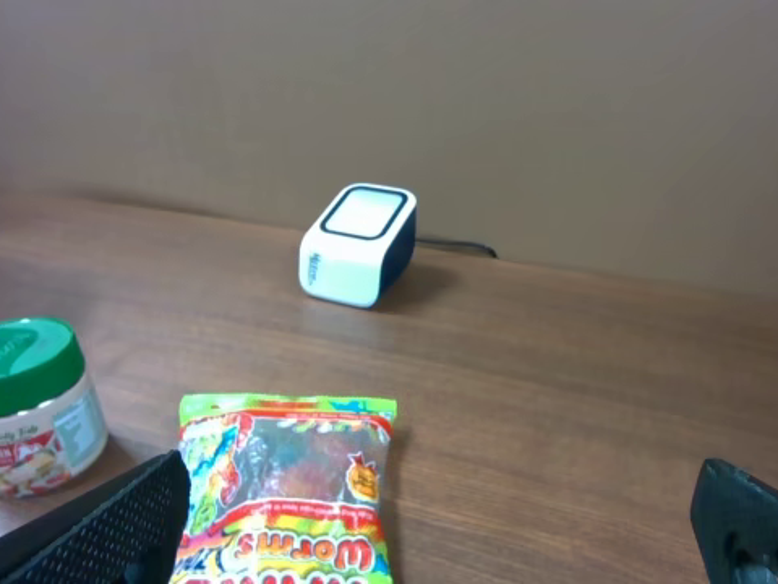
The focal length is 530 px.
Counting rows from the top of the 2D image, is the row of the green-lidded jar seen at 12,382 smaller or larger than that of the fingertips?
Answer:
Smaller
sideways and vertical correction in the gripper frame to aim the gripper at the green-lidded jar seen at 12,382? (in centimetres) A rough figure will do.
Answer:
left 22 / down 8
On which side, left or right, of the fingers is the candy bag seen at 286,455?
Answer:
left
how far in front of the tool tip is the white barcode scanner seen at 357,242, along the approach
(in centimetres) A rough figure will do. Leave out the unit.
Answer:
40
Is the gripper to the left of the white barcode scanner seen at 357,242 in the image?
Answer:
No
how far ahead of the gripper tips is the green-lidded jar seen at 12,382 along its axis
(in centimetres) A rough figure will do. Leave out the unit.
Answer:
15
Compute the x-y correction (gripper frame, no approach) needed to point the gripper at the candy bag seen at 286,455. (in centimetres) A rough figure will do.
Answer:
left 9 / down 13
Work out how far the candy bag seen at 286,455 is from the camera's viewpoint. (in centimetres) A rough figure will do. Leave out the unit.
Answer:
29
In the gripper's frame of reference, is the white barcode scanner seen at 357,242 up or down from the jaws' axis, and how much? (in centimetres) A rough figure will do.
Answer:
down 10
